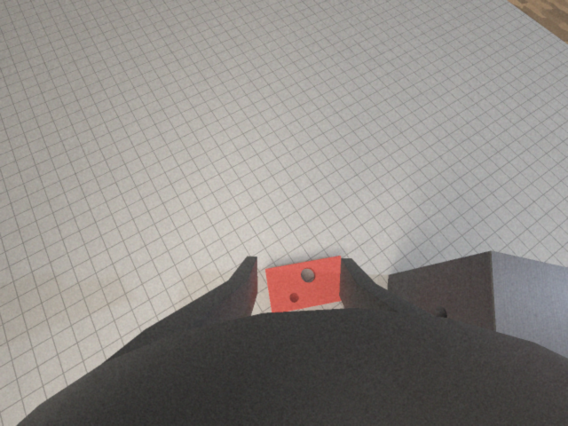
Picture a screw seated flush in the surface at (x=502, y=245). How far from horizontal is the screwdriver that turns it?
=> 90°
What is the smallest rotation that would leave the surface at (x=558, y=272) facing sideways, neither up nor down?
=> 90°
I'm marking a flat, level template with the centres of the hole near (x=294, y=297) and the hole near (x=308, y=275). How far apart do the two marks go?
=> 22 millimetres
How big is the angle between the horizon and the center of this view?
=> 70°
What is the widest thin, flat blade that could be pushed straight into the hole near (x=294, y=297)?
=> 8 millimetres
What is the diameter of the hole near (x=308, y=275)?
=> 13 millimetres
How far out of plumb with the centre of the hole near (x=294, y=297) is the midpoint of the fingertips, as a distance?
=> 10 millimetres
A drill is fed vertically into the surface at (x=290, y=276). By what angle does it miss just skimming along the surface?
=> 90°
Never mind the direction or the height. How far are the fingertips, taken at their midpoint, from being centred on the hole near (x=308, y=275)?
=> 18 millimetres
